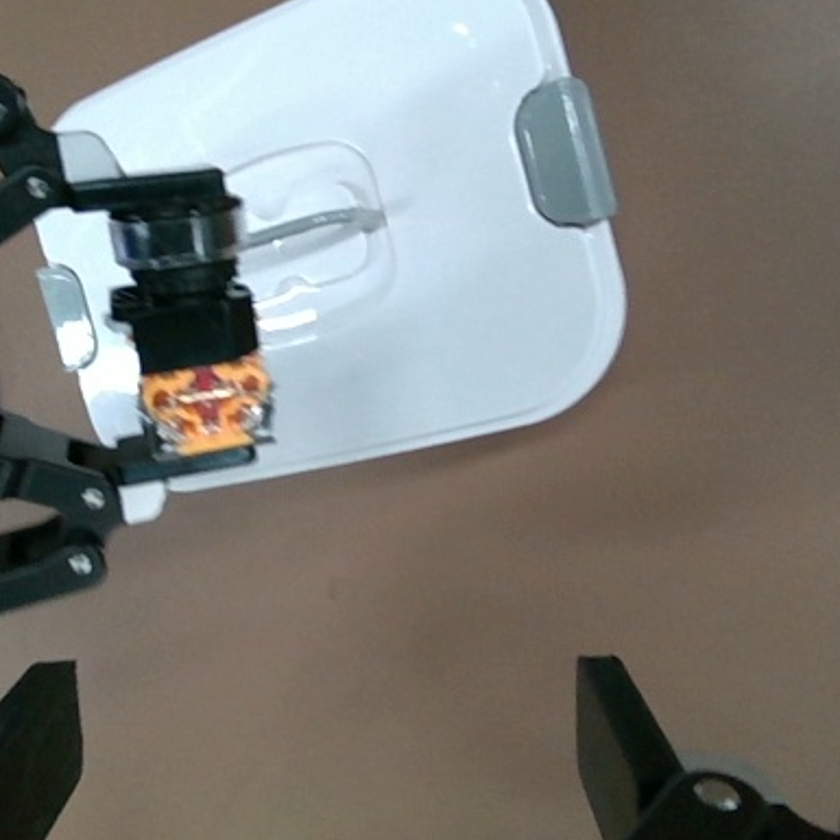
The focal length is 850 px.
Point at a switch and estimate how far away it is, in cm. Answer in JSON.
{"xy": [204, 391], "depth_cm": 22.3}
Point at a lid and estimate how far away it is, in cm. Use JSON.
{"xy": [426, 278], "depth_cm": 42.4}
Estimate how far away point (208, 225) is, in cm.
21.2
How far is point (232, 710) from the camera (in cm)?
71.1
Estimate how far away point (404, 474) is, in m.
0.615
